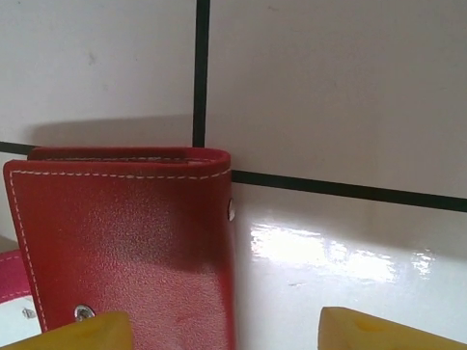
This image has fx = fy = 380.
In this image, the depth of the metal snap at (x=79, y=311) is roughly 12.7 cm.
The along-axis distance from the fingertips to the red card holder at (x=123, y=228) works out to 2.8 cm.
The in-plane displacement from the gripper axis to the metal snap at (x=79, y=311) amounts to 4.8 cm to the left and 2.1 cm down.
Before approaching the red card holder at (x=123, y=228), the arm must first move 3.0 cm to the left and 1.1 cm up.
